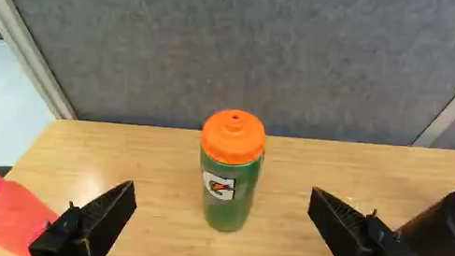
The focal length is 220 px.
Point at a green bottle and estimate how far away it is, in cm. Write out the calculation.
Pixel: (233, 135)
Edge pixels: (202, 169), (259, 171)
Apparent span = √((259 − 202)² + (171 − 169)²) = 57 px
True span ≈ 6.4 cm
Distance from the camera = focal length × true span / apparent span = 220 × 6.4 / 57 = 24.7 cm
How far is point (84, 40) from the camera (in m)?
0.415
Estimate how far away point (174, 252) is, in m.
0.345
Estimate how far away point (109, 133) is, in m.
0.512
